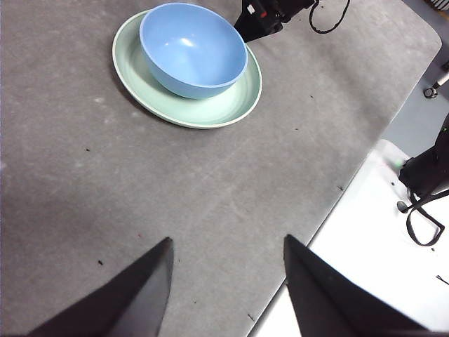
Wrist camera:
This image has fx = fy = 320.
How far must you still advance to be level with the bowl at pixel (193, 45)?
approximately 0.383 metres
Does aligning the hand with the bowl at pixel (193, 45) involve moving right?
nope
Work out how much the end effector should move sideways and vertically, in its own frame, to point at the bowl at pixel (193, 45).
left 0.053 metres, up 0.076 metres
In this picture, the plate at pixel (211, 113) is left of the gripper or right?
left
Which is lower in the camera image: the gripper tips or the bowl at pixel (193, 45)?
the gripper tips
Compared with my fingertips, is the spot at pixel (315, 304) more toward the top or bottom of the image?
bottom
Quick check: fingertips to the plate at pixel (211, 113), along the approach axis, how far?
approximately 0.319 metres
